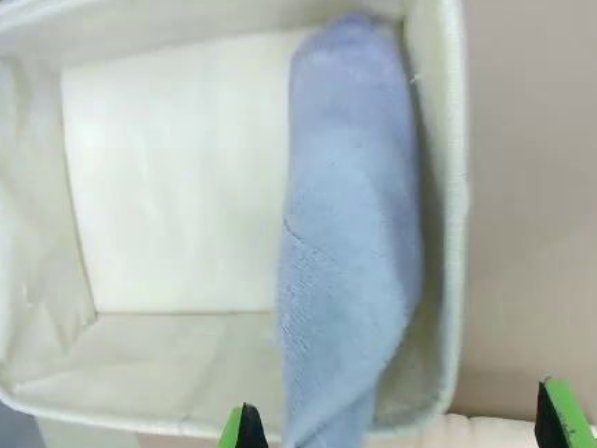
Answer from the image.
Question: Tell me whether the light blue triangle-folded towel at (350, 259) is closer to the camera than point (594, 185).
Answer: Yes.

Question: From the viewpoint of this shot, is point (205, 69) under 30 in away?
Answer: Yes.

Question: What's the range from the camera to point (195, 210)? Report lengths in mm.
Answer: 358 mm.

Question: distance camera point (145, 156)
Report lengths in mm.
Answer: 355 mm.

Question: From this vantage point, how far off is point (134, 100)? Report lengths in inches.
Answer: 13.6 in.

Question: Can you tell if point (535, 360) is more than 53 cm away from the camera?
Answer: No.

